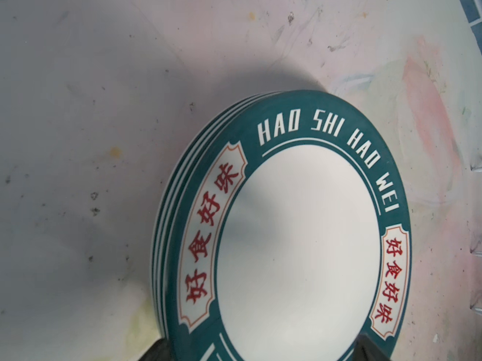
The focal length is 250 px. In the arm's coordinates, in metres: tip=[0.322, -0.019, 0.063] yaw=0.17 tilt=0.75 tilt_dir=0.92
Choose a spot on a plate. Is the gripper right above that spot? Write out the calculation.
Plate: at (283, 245)
Spot straight below the gripper: (226, 322)
Gap right in the image: about 0.042 m
Gap up in the image: about 0.029 m
Image right, in the arm's axes = (cos(yaw), sin(yaw)) = (cos(0.17), sin(0.17)) = (0.986, 0.169)
Image up, in the arm's axes = (-sin(yaw), cos(yaw)) = (-0.169, 0.986)
Move = gap right * image right + gap up * image up = 0.042 * (0.986, 0.169) + 0.029 * (-0.169, 0.986) = (0.037, 0.036) m
Target = tip + move = (0.322, -0.019) + (0.037, 0.036) = (0.359, 0.017) m
Distance to move = sqrt(0.037^2 + 0.036^2) = 0.052 m
Lined up (within 0.02 m)? 0.052 >= 0.02, so no
